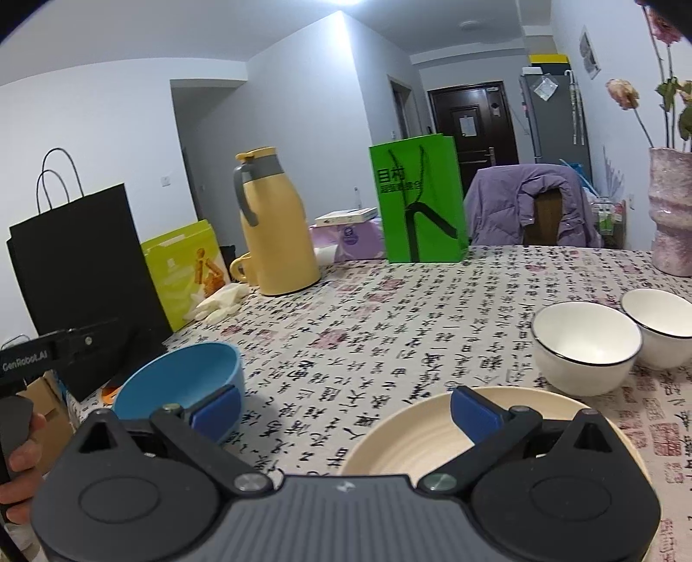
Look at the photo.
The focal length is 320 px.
**Has the cream plate at (411, 437) got more than 50 cm of space between it and the camera?
[A] Yes
[B] No**
B

**Could you figure out which of pixel (485, 412) and pixel (498, 315) is farther away?
[A] pixel (498, 315)
[B] pixel (485, 412)**
A

**Depth to pixel (164, 215), please.
[A] 479 cm
[B] 1875 cm
[C] 948 cm
[D] 242 cm**
D

**Estimate the real-world distance between the cream plate at (411, 437) and pixel (243, 116).
[A] 399 cm
[B] 232 cm**
A

**What distance is pixel (373, 387) from the camera at?
[A] 34 cm
[B] 67 cm
[C] 134 cm
[D] 267 cm**
A

**is pixel (243, 116) behind pixel (576, 96) depth-wise
[A] No
[B] Yes**
B

